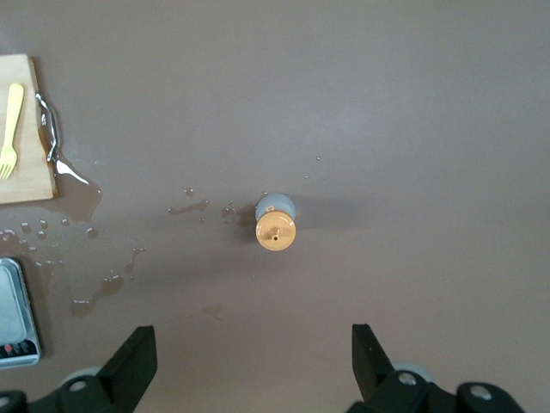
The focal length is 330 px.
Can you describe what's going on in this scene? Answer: A plain greyish-brown surface is seen from above, with puddles and droplets of liquid scattered across its left side. A small container stands near the middle, while a wooden board with a fork on it and a pale blue case sit at the left edge. Two black gripper fingers reach in from the bottom.
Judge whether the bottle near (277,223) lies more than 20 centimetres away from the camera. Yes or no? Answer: Yes
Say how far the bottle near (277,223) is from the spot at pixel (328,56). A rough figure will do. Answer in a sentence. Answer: The bottle near (277,223) and the spot at pixel (328,56) are 33 centimetres apart.
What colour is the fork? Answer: The fork is pale yellow.
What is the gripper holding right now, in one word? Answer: Nothing.
